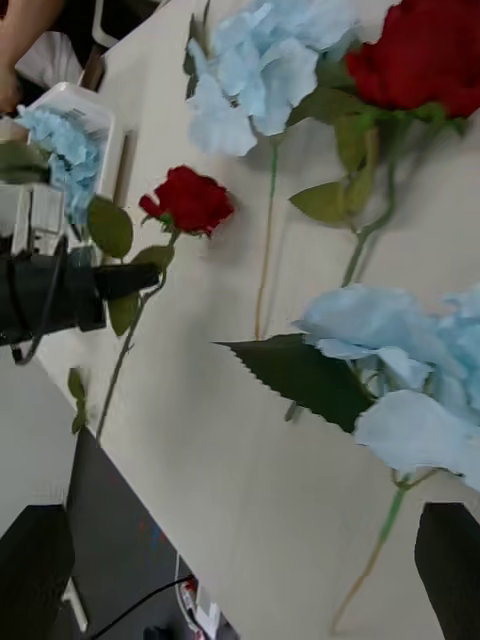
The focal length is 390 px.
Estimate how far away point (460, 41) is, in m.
0.212
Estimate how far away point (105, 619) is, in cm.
222.7
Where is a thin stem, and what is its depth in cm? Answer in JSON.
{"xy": [275, 145], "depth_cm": 36.9}
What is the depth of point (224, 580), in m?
0.395
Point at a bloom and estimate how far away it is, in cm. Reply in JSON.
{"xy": [190, 201], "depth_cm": 40.6}
